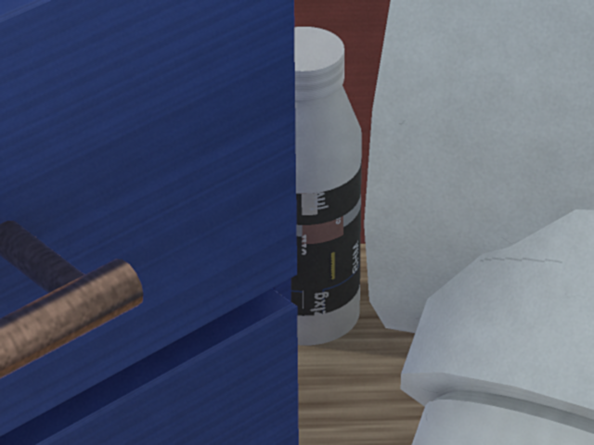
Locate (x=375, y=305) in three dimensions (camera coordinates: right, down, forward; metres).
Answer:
(0.015, 0.016, 0.480)

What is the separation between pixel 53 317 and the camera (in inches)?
19.65

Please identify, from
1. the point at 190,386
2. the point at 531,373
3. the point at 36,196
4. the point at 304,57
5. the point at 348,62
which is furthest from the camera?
the point at 348,62

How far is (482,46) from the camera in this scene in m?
0.45

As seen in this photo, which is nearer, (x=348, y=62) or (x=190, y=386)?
(x=190, y=386)

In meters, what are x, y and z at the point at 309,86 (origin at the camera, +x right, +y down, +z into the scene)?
(0.005, -0.050, 0.892)

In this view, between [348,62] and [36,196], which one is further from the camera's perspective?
[348,62]

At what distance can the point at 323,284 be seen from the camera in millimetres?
940

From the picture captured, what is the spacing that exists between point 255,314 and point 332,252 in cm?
32.8

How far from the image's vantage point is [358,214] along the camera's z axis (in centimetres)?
93.8

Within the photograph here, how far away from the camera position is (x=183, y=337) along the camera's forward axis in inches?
23.58

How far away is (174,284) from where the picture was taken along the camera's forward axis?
1.882ft

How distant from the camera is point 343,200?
0.92 meters

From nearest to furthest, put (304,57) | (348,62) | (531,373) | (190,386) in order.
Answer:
(531,373) < (190,386) < (304,57) < (348,62)

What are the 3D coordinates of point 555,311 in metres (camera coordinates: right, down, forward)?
(0.047, 0.016, 0.442)

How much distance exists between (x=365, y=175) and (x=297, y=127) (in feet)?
1.56

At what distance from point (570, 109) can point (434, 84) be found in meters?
0.03

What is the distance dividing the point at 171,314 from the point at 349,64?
76.0cm

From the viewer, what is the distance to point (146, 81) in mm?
535

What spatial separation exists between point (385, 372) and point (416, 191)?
49.4 cm

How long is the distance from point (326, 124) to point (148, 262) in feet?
1.13

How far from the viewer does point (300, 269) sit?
0.93 m

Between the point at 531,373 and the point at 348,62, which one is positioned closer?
the point at 531,373
